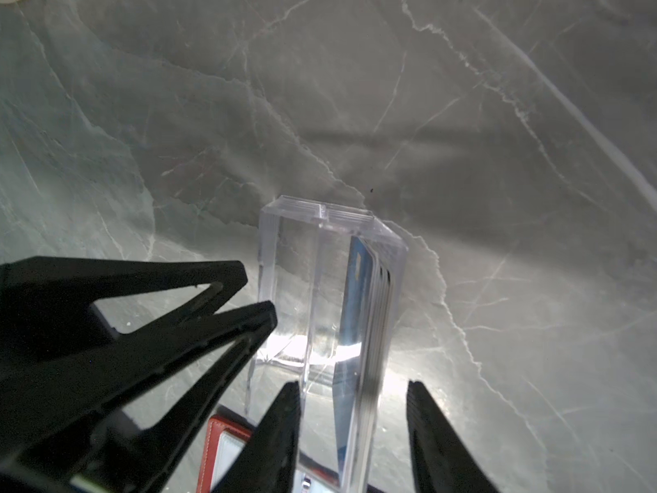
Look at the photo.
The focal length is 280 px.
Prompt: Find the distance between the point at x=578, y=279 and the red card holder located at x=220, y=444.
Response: approx 25.1 cm

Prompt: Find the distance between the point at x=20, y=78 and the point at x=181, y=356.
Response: approx 27.2 cm

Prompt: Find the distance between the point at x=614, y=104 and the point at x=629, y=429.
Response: approx 14.9 cm

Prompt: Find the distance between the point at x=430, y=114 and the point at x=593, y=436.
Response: approx 17.8 cm

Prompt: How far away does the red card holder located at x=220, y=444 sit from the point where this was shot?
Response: Roughly 21.6 cm from the viewpoint.

